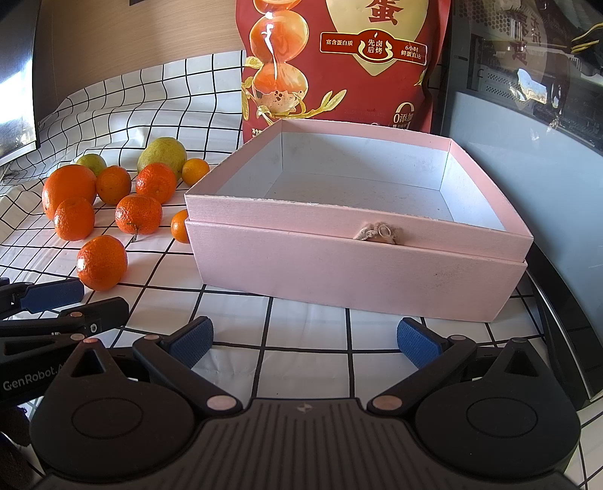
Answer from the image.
| the pink box @ <354, 259> to point <422, 109> dist (centimetres) | 24.2 |
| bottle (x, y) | No bottle visible |
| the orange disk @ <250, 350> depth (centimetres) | Orange disk not visible |
